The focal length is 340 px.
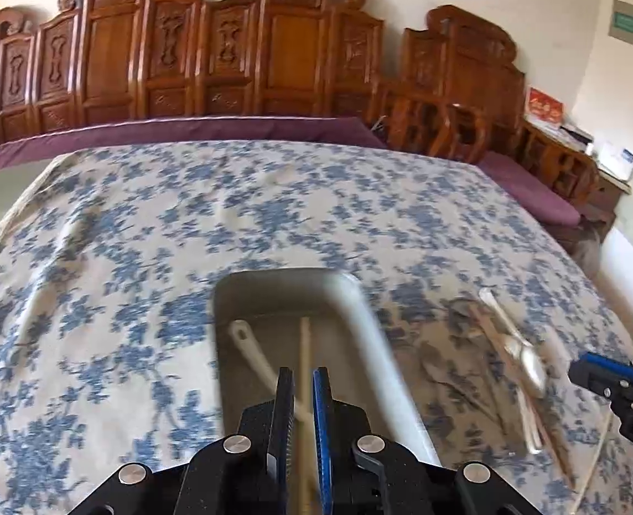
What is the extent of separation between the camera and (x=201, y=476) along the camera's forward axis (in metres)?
0.059

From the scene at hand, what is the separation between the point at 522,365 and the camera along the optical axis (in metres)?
0.299

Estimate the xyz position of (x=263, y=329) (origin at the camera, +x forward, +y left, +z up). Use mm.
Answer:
(293, 47, -63)

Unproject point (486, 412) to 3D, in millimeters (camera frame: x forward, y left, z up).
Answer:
(259, -157, -136)

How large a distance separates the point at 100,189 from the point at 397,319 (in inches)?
18.32

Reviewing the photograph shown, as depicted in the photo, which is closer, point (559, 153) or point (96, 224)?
point (96, 224)

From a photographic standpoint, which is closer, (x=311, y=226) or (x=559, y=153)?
(x=311, y=226)

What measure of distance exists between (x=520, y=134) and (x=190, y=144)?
1.548 metres

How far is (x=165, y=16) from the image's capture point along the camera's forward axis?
94.6cm

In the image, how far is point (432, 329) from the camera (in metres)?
0.332

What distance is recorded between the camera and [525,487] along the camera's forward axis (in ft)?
0.655

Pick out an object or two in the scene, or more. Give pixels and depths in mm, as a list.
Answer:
- blue floral tablecloth (111,260): 333 mm
- wooden chopstick (305,354): 278 mm
- white ladle (249,346): 264 mm
- grey metal tray (377,343): 248 mm

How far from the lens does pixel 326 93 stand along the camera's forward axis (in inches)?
48.17

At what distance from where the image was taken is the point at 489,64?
1274 millimetres

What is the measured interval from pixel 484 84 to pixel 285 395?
169.8 centimetres

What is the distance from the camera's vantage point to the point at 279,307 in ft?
0.991

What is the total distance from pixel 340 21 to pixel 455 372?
1314 millimetres

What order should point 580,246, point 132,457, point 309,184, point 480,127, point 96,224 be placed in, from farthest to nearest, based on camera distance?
point 580,246, point 480,127, point 309,184, point 96,224, point 132,457
